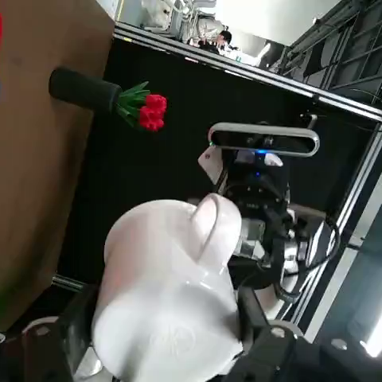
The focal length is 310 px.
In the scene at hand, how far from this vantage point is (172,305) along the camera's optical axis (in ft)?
0.407

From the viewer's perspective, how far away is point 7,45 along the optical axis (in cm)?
66.3

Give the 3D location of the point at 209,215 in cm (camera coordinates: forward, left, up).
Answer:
(15.6, -0.9, -1.3)

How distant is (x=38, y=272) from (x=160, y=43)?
104.5 cm

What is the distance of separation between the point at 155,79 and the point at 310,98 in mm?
616

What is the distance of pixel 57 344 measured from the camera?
0.093m

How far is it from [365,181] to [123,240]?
1331mm

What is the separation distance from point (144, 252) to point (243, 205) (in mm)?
159

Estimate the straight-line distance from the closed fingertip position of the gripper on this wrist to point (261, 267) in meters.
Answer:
0.164

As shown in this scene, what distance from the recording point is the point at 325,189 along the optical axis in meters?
1.310

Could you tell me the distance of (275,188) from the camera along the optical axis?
0.270 meters

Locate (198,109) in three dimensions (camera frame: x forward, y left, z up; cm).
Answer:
(125.9, -3.0, 33.1)

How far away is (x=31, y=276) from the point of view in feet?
3.881

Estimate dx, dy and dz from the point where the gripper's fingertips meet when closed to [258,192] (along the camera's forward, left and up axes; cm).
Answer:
(12.1, -7.1, 5.2)

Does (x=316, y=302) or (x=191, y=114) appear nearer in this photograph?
(x=191, y=114)

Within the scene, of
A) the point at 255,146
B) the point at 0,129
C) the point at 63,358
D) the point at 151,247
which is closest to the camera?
the point at 63,358

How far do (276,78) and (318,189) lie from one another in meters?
0.490

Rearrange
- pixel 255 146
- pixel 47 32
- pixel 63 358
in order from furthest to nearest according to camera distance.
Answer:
1. pixel 47 32
2. pixel 255 146
3. pixel 63 358

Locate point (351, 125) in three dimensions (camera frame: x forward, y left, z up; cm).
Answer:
(124.0, -64.0, 26.2)

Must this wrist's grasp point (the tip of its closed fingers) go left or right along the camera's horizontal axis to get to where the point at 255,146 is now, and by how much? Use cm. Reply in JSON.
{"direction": "right", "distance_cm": 6.3}

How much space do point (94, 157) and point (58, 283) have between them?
0.647m

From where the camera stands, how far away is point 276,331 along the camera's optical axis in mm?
102

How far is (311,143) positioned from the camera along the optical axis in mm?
267

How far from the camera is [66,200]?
1.313 m

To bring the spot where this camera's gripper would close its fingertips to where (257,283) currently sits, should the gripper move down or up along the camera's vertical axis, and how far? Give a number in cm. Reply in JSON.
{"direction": "down", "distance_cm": 3.9}

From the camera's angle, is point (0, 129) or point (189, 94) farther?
point (189, 94)
